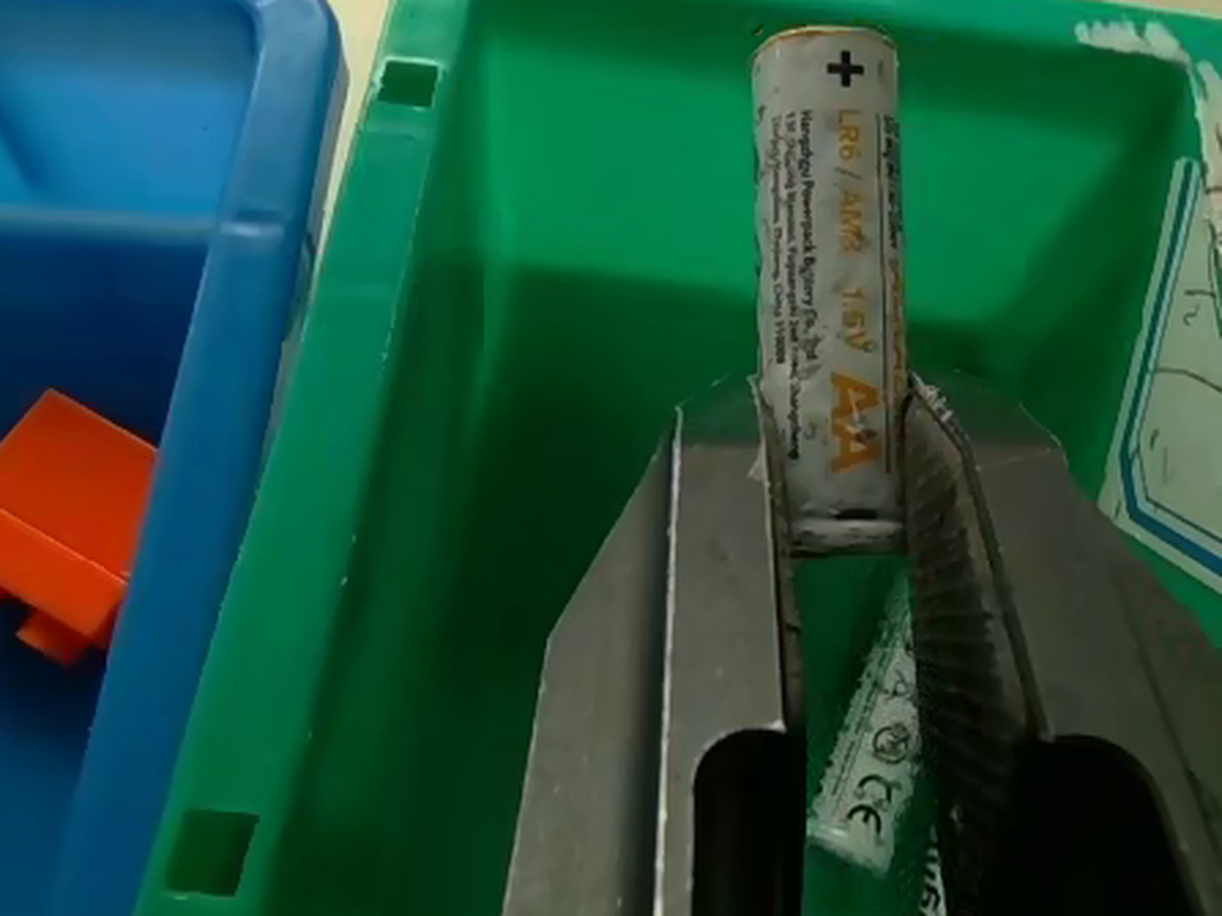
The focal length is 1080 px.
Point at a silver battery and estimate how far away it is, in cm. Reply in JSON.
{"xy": [826, 329], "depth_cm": 9.4}
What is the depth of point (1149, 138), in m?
0.165
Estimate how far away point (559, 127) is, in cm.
17.1
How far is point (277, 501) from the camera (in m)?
0.111
